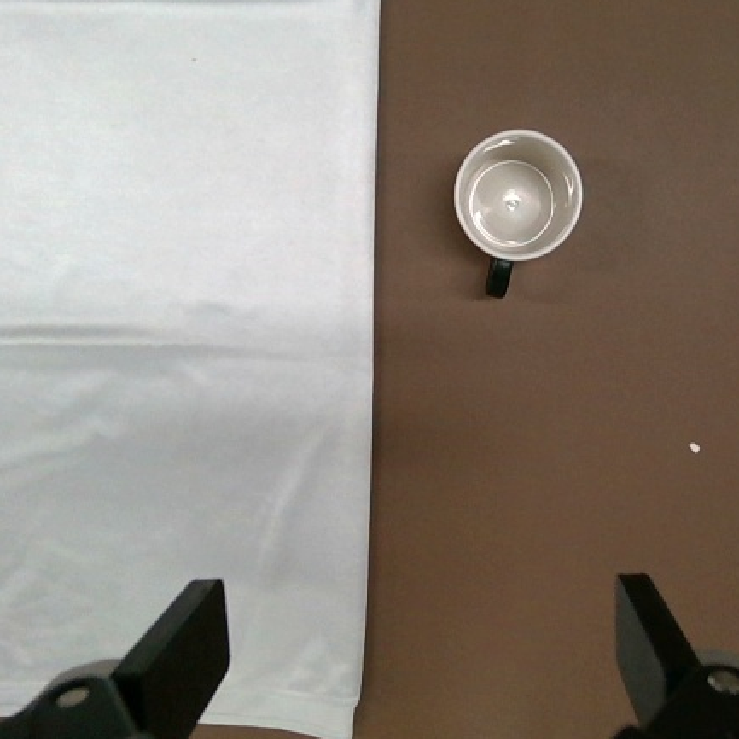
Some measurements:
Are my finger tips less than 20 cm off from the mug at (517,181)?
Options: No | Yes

No

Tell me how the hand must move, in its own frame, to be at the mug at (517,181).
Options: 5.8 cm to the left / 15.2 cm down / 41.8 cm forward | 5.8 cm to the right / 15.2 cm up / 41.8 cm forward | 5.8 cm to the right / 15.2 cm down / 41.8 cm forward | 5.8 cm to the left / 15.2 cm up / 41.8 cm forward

5.8 cm to the right / 15.2 cm up / 41.8 cm forward

